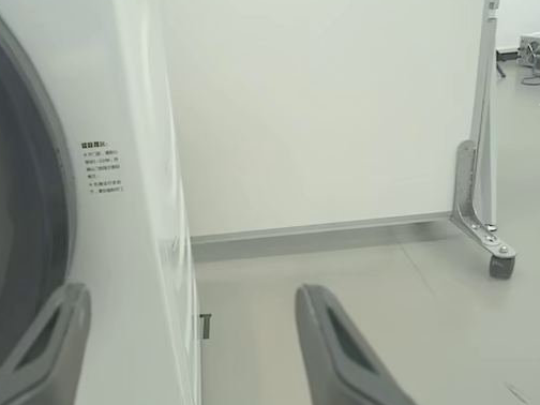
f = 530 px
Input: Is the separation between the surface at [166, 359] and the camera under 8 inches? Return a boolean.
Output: false
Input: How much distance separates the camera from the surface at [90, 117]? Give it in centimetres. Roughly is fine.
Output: That's 41 centimetres.
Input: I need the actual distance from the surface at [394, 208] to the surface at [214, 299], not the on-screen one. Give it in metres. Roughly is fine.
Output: approx 0.43 metres
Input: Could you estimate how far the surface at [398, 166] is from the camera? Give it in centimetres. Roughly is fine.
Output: Roughly 116 centimetres.
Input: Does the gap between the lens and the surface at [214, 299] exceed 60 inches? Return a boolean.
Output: false
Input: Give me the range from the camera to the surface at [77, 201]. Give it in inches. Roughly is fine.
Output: Maybe 17 inches.
